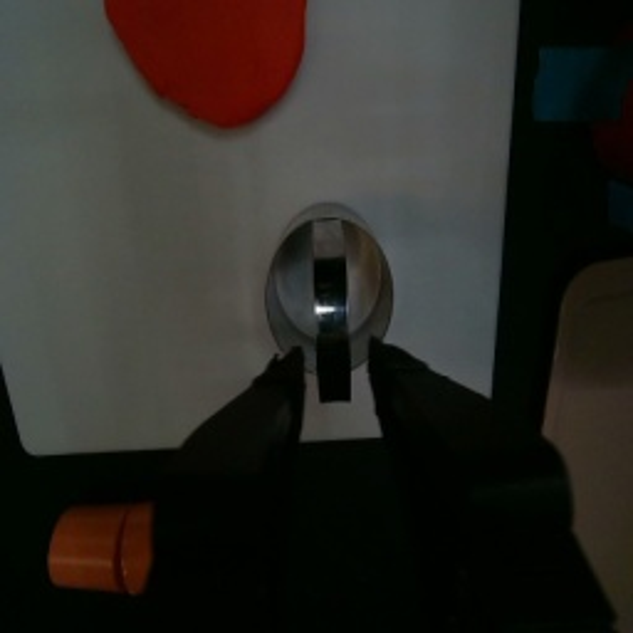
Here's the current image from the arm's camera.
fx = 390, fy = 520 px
What's the distance from my viewpoint to the spot at pixel (399, 201)? No need to be exact.
about 7in
Compute the depth of the spot at pixel (411, 174) in camera coordinates. No need to be exact.
about 7in
Are the camera and the spot at pixel (129, 339) less than 19in apart? True or false?
true
